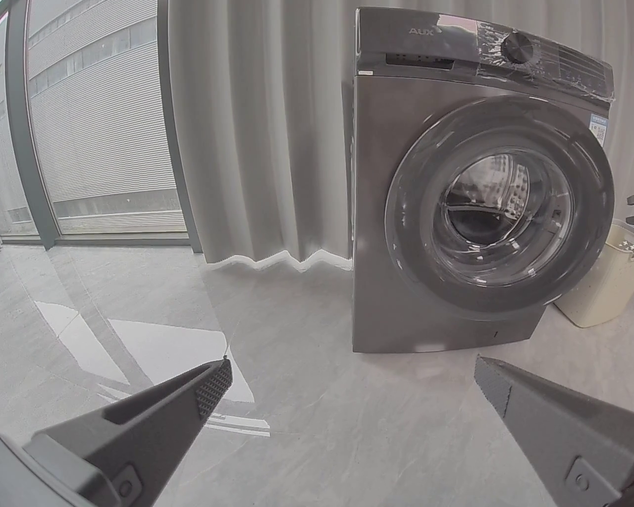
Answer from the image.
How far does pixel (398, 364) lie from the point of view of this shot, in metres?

around 0.698 m

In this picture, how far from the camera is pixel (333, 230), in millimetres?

around 1115 mm

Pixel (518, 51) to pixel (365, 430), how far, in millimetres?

around 857 mm

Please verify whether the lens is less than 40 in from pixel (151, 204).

no

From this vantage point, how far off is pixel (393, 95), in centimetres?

around 37.8 cm

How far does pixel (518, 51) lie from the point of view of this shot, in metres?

around 0.280 m

